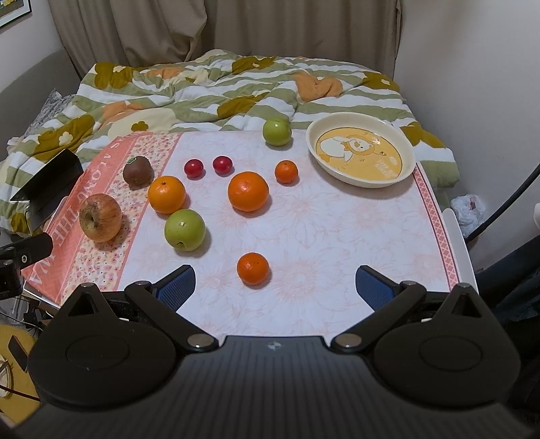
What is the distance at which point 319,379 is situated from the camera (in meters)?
0.04

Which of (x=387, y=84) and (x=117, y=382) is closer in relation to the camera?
(x=117, y=382)

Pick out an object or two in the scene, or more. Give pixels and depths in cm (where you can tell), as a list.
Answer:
- cream dish [341,168]
- kiwi [137,171]: 38.1 cm
- large green apple [185,230]: 29.6 cm
- smaller green apple [277,132]: 42.7 cm

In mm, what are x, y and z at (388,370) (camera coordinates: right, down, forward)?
(25, 36, 43)

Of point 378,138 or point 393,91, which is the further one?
point 393,91

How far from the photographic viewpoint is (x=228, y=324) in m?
0.26

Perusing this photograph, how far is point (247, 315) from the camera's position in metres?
0.27

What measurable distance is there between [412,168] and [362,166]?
88 millimetres

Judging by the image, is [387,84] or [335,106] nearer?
[335,106]

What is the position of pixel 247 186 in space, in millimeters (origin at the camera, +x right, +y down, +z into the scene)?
(-36, -31, 339)

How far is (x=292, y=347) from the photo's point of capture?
0.06 meters

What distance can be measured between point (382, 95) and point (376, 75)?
0.24 meters

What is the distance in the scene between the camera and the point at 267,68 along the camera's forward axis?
1.11m

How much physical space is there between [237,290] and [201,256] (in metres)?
0.07

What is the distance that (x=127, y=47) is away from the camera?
43.25 inches

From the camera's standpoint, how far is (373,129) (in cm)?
46.7

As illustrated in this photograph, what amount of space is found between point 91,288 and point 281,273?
0.25m

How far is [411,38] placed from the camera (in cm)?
92.4
